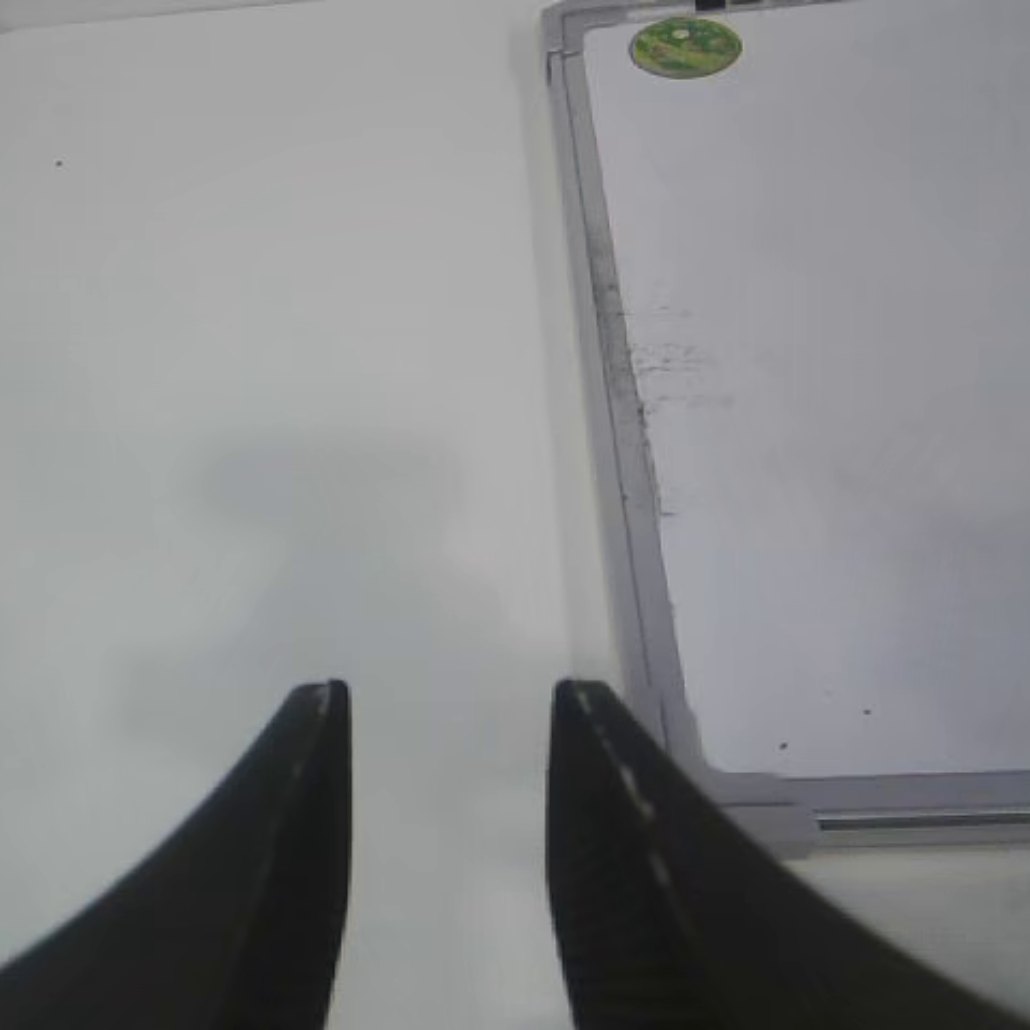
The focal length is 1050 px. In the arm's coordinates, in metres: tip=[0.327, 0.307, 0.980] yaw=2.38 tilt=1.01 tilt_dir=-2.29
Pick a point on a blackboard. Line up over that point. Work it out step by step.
Blackboard: pixel (857, 428)
Spot straight below the gripper: below the image
Offset right in the image ~ 0.138 m
Offset up in the image ~ 0.200 m
Image right, in the arm's axes = (cos(yaw), sin(yaw)) = (cos(2.38), sin(2.38)) = (-0.724, 0.690)
Image up, in the arm's axes = (-sin(yaw), cos(yaw)) = (-0.690, -0.724)
Move = offset right * image right + offset up * image up = 0.138 * (-0.724, 0.690) + 0.200 * (-0.690, -0.724) = (-0.238, -0.050) m
New position = tip + move = (0.327, 0.307) + (-0.238, -0.050) = (0.089, 0.257) m
Length of the move = sqrt((-0.238)**2 + (-0.050)**2) = 0.243 m
Lined up before the move (within 0.02 m)? 0.243 >= 0.02, so no
